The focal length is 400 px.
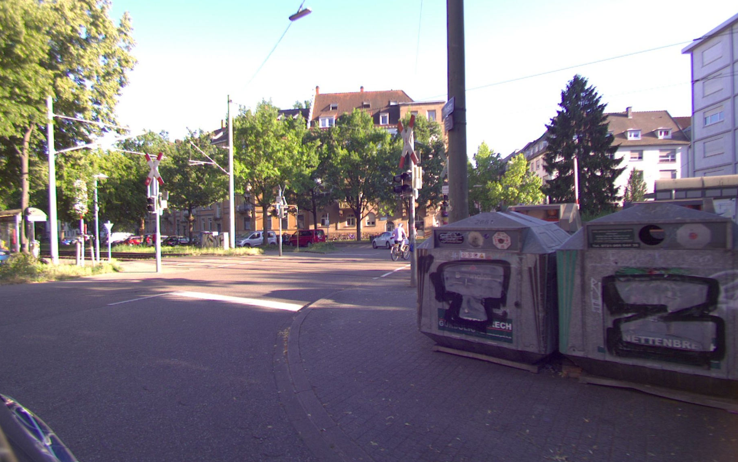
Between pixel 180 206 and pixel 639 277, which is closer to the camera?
pixel 639 277

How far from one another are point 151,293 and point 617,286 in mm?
10007

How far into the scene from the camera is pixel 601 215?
34059mm

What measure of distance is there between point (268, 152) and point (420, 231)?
37.4m

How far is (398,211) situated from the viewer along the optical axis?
49.3 meters

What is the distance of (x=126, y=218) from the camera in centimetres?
3889

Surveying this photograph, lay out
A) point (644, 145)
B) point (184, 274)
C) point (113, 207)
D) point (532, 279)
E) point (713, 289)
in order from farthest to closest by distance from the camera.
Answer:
point (644, 145), point (113, 207), point (184, 274), point (532, 279), point (713, 289)

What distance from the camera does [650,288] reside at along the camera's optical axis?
3.40m

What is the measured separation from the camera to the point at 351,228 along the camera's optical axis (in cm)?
6002

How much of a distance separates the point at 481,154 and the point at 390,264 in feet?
220

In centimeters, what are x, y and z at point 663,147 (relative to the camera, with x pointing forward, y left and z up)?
(5606, -4009, 1111)

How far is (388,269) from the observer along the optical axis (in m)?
15.8

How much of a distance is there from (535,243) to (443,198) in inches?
592

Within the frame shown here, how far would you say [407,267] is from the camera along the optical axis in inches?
669

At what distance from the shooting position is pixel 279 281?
1240 centimetres

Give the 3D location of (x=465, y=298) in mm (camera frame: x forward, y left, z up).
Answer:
(8729, -2063, -1407)

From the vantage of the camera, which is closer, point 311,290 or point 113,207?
point 311,290

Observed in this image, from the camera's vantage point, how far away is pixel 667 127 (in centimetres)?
5888

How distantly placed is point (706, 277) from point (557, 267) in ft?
3.59

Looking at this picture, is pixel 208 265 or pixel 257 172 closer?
pixel 208 265

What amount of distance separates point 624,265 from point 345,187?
49.8 m

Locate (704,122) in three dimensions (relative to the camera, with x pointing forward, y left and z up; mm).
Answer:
(40520, -32949, 10381)

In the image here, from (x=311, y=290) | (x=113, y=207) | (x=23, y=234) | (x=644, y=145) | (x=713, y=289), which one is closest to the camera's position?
(x=713, y=289)
